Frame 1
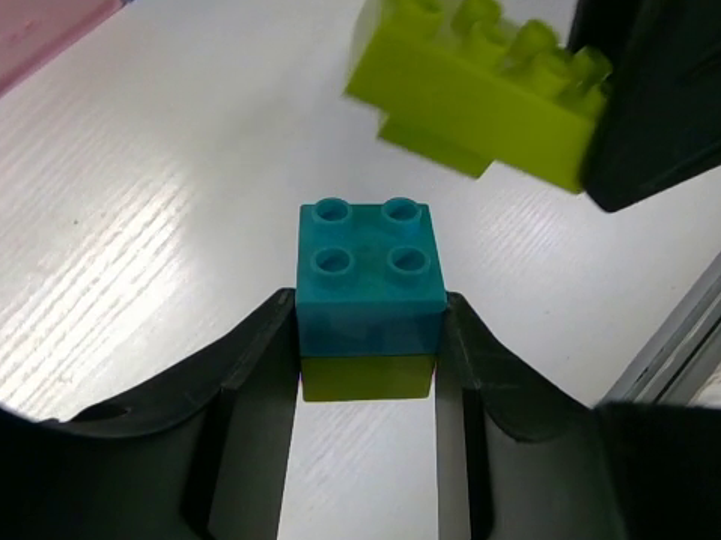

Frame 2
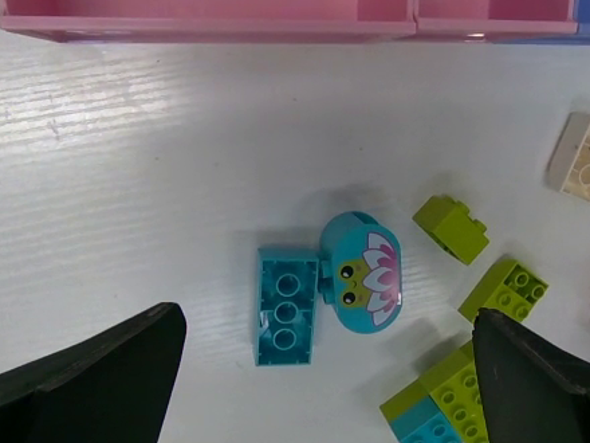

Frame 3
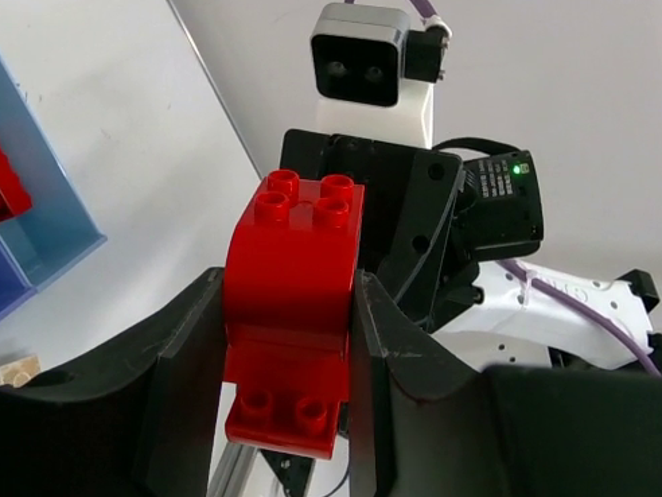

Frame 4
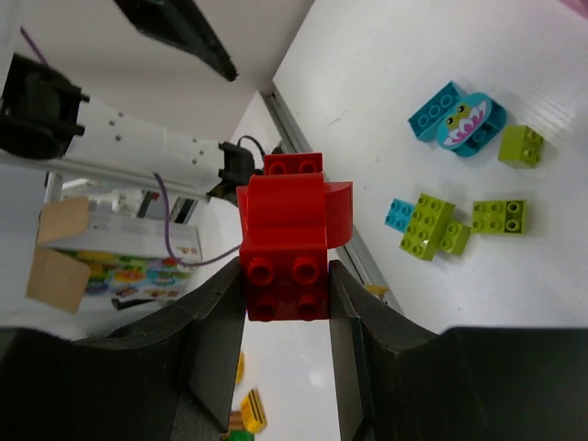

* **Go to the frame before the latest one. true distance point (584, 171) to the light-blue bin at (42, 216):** 0.684 m
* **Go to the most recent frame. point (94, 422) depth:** 0.046 m
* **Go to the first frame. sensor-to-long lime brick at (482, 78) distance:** 0.122 m
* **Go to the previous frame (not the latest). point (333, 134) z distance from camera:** 0.259 m
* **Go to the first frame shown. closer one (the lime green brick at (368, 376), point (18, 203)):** the lime green brick at (368, 376)
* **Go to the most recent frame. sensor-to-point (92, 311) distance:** 2.253 m
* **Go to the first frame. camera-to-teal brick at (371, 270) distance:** 0.129 m
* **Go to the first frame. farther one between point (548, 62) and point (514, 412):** point (548, 62)
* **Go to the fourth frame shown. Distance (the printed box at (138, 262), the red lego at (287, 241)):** 0.808 m
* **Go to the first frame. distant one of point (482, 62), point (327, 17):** point (327, 17)
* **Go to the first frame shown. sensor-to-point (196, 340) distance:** 0.270 m
